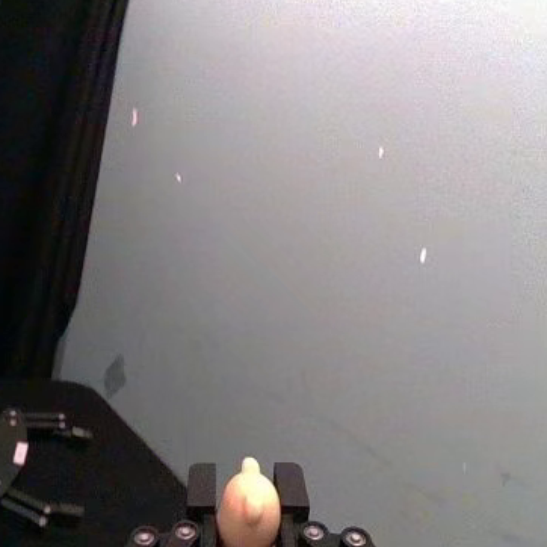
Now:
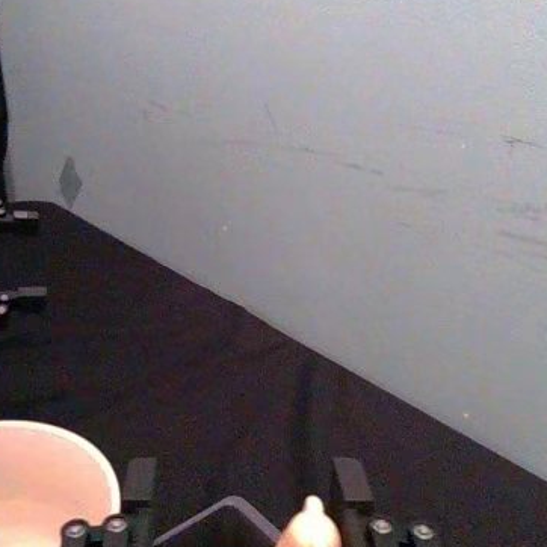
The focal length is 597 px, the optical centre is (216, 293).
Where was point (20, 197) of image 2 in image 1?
[65, 378]
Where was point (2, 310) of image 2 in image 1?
[42, 522]
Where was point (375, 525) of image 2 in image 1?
on the gripper
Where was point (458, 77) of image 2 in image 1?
[466, 408]
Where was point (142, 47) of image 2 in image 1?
[209, 291]
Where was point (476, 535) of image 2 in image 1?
out of view
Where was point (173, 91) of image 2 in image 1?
[226, 335]
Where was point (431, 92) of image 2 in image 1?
[443, 412]
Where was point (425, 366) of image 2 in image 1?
out of view
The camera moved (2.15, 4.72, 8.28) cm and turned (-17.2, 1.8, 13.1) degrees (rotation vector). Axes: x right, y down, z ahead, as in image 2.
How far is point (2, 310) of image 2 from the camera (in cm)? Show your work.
In image 1: (42, 522)
Lens distortion: small
Corrected for the turn = (42, 522) rotated by (17.2, -1.8, -13.1) degrees = (68, 367)
Shift in x = 68 - 2 = 66 px
Pixels from centre = 68 - 216 = -148 px
Depth = (focal length * move right - pixels from centre * move ahead) / shift = (597 * 2.15 - (-148) * 8.28) / 66 = (1283.55 - (-1225.44)) / 66 = 2508.99 / 66 = 38.0 cm
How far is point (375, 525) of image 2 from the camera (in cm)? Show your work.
In image 1: it moves with the camera, so can't triangulate
Depth ~ 14.0 cm
